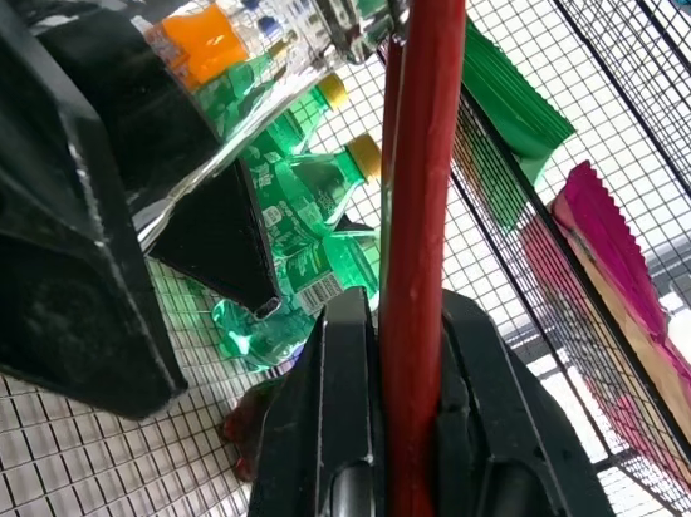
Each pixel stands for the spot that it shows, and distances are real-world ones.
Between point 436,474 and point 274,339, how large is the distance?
0.278 metres

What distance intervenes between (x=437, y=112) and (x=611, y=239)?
14.2 centimetres

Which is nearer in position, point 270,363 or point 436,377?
point 436,377

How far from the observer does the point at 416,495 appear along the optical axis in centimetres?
6.2

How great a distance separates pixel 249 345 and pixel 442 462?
28.7 centimetres

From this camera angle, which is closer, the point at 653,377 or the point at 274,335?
the point at 653,377

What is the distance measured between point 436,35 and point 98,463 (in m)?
0.213

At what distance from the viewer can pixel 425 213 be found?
63mm

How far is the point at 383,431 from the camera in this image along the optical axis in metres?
0.064

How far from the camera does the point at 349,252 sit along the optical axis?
1.053 ft

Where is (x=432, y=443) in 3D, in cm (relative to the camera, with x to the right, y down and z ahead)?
(1.1, 2.4, 6.3)

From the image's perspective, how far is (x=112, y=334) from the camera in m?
0.056

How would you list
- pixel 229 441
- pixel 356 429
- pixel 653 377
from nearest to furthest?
pixel 356 429
pixel 653 377
pixel 229 441

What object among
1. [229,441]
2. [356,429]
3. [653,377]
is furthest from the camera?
[229,441]

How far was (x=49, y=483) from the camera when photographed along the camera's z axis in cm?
17.7

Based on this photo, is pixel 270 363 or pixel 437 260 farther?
pixel 270 363

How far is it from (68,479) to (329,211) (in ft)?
0.697

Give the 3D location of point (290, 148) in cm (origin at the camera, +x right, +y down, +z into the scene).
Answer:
(-4.0, -8.0, 35.9)

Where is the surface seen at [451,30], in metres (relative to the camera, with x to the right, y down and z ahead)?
(0.013, -0.028, 0.061)

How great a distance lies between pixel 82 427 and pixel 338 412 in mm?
185

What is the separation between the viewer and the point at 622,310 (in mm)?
177

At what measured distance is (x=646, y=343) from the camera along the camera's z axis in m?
0.169

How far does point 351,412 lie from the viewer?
0.062 meters
